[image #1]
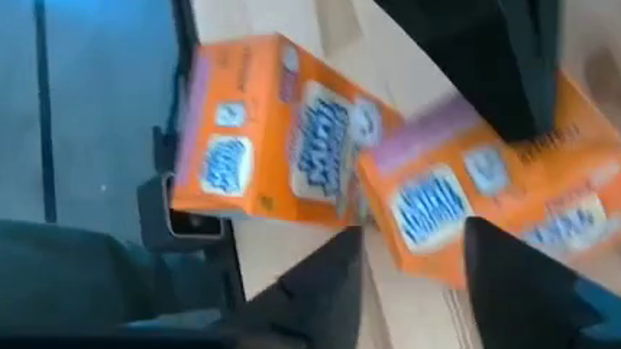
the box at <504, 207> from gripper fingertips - 28 mm
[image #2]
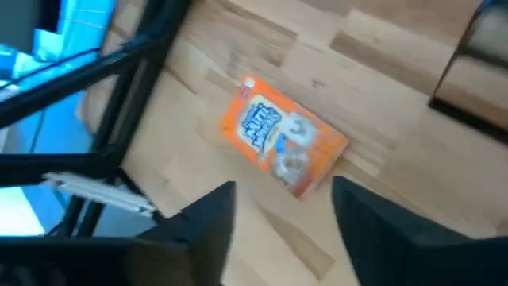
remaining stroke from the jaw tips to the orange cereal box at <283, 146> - 180 mm
